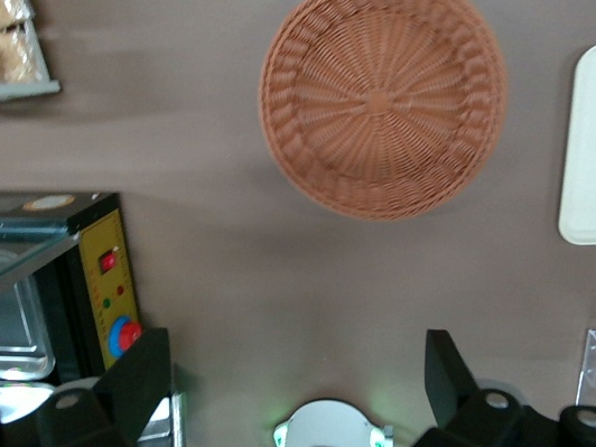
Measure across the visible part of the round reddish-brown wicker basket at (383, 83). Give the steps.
Real size ≈ 29.0 cm
Opposite edges: (260, 94), (505, 94)
Size in pixels = 505 - 260 = 245 px
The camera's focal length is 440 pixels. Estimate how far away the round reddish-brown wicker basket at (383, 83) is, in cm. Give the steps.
Distance from the camera = focal length × real size / size in pixels = 440 × 29.0 / 245 = 52.1 cm
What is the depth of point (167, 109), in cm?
59.7
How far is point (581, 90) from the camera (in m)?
0.546
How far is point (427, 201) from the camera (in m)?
0.556
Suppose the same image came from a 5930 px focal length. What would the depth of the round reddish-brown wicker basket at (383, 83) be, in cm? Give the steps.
Distance from the camera = focal length × real size / size in pixels = 5930 × 29.0 / 245 = 701.9 cm
